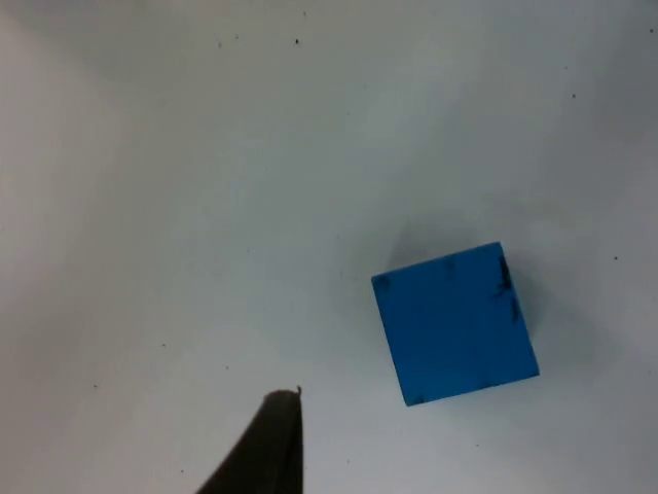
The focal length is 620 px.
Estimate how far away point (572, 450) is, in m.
0.263
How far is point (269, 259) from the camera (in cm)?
29.3
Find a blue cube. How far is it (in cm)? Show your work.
Pixel: (455, 331)
Edges: (436, 259), (473, 390)
Span in pixels = sqrt((473 - 436)^2 + (390 - 259)^2) = 136 px
Real span: about 4.9 cm
Depth = focal length * real span / span in pixels = 620 * 4.9 / 136 = 22.3 cm
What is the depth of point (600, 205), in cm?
26.9
